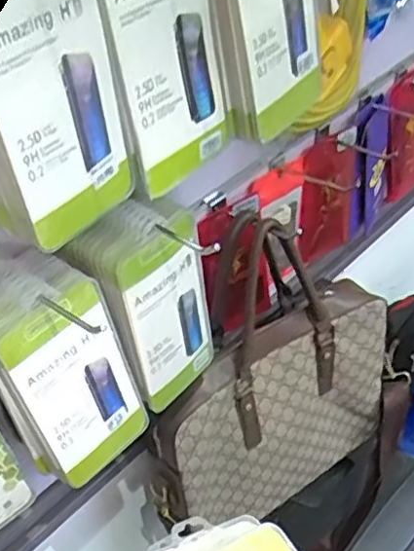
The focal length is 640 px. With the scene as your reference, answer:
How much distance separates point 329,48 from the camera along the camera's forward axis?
27.31 inches

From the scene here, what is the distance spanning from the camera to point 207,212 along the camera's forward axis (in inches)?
26.91

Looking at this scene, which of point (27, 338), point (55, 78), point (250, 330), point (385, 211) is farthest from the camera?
point (385, 211)

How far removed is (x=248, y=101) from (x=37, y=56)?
175mm

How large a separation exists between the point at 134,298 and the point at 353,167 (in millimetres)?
427

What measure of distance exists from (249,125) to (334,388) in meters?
0.41

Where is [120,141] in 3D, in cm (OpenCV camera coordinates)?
(-5.6, -8.5, 44.5)

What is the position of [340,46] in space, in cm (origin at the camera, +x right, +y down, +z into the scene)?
(13.6, -22.7, 69.7)

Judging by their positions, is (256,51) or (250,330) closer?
(256,51)

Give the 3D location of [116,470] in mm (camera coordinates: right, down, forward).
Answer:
(-105, 225, 714)

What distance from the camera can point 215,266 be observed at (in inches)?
28.04

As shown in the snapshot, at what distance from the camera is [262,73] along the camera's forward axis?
0.50 meters

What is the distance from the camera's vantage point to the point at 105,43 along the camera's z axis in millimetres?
412

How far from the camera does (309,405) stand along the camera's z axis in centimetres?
77.7

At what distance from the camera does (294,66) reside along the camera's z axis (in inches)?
20.94

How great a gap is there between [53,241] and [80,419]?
0.15 m

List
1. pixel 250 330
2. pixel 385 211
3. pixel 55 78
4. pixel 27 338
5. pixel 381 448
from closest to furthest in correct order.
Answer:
pixel 55 78 → pixel 27 338 → pixel 250 330 → pixel 381 448 → pixel 385 211

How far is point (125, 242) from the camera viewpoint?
0.48 metres

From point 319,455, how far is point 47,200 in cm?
58.4

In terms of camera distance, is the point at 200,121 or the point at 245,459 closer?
the point at 200,121

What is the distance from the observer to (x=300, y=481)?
836 millimetres

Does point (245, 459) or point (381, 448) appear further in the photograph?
point (381, 448)

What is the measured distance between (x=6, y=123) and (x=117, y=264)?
14.0 cm
